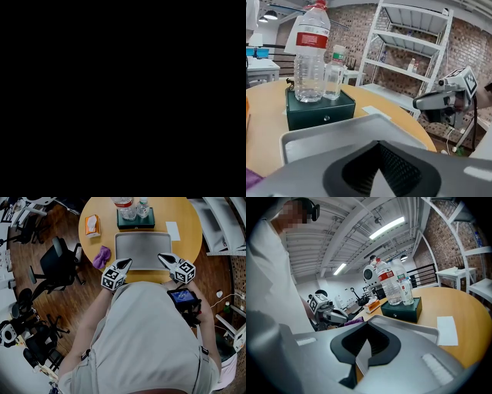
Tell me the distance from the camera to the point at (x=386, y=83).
Around 1853 millimetres.
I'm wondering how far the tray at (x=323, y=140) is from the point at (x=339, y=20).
Around 2934 millimetres.
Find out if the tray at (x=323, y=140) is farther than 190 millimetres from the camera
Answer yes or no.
Yes.
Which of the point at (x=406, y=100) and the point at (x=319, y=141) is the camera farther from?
The point at (x=406, y=100).
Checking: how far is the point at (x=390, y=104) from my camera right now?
Around 692 millimetres.
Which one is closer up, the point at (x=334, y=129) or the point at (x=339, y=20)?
The point at (x=334, y=129).
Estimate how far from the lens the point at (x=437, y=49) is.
Around 825 millimetres.
